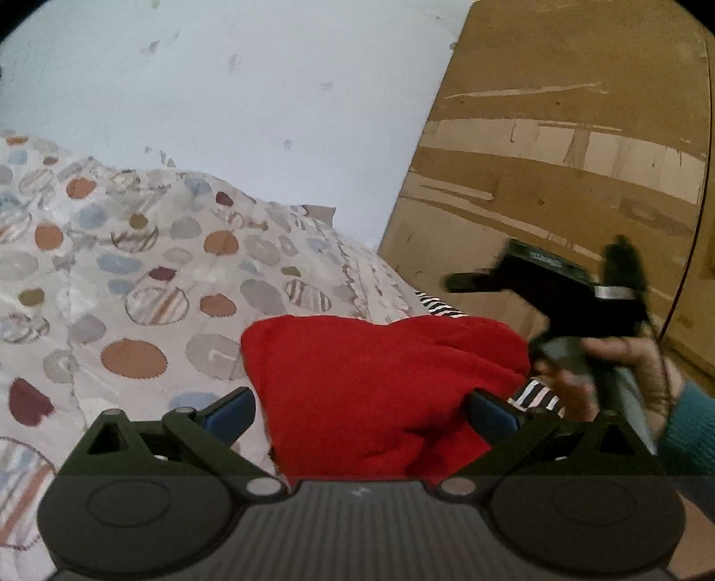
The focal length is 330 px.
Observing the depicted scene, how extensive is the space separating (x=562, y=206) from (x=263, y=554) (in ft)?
3.415

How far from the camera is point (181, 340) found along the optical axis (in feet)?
0.988

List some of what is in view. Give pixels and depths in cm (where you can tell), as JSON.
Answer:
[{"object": "red knit garment", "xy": [380, 385]}, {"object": "brown wooden wardrobe", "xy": [581, 157], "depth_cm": 74.8}, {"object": "white wall", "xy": [224, 90], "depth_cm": 109.0}, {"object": "patterned bedspread", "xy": [134, 268], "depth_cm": 37.2}]

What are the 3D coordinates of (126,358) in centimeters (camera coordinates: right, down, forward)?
(-21.4, 4.4, 24.4)

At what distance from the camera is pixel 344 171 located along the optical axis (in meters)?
1.463

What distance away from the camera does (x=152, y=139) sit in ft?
3.475

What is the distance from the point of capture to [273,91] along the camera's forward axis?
1175 mm

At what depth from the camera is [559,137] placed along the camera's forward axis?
81.8 cm

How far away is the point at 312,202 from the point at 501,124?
90.1 centimetres

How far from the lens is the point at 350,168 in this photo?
1.467m

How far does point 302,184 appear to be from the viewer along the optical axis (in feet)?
4.650

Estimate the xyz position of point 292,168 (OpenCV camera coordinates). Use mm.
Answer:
(-306, -632, 1369)

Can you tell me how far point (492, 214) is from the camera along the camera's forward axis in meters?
1.059

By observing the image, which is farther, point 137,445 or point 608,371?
point 608,371

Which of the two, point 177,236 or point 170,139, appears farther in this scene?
point 170,139

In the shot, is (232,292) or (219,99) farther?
(219,99)

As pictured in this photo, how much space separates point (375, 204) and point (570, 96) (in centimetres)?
105.5

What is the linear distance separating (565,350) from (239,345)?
32.0 centimetres
